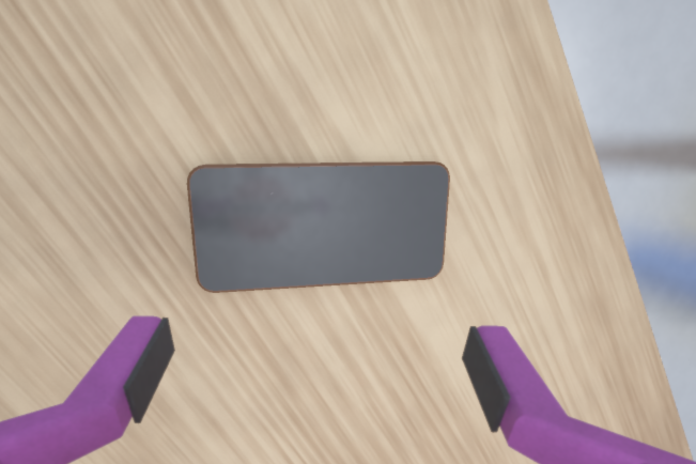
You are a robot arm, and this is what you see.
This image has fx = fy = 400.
Before approaching the surface at (290,151), the arm must first move 2.0 cm to the left and 0.5 cm up.
The approach depth from the fingertips to the phone is about 13.7 cm.
Seen from the camera, the surface at (304,170) lies at a depth of 22.5 cm.
From the viewpoint of this photo, the surface at (290,151) is 22.9 cm away.
